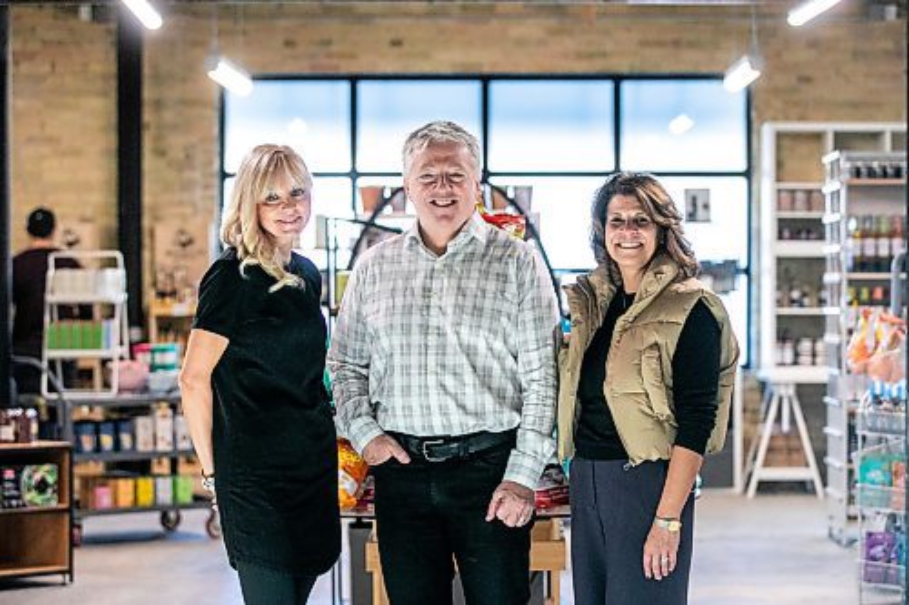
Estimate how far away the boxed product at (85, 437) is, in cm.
1020.3
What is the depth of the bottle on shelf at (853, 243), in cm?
1031.2
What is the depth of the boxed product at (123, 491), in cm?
1024.2
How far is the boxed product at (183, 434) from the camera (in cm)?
1039.1
